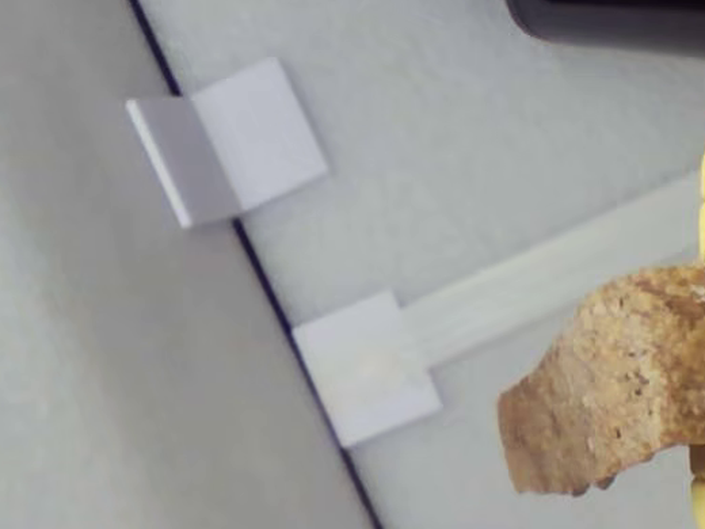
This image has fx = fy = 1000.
Pick the farther one: the spot at (387, 252) or the spot at (162, 263).
a: the spot at (162, 263)
b: the spot at (387, 252)
b
Estimate depth: the spot at (526, 240).
a: 30.4 cm
b: 61.0 cm
b
Taking depth into account, what's the distance between the spot at (614, 178) and the spot at (526, 240)?
a: 3.5 cm
b: 6.0 cm
c: 2.0 cm
b
Estimate depth: the spot at (457, 197).
a: 30.8 cm
b: 60.7 cm
b
Tell me how far into the scene the spot at (614, 178) sits, measured from the camera.
a: 37.7 cm
b: 101.9 cm
c: 167.6 cm
d: 61.9 cm
d
What depth does the camera see the spot at (452, 117) at?
a: 28.7 cm
b: 61.1 cm
c: 130.1 cm
d: 277.0 cm
b
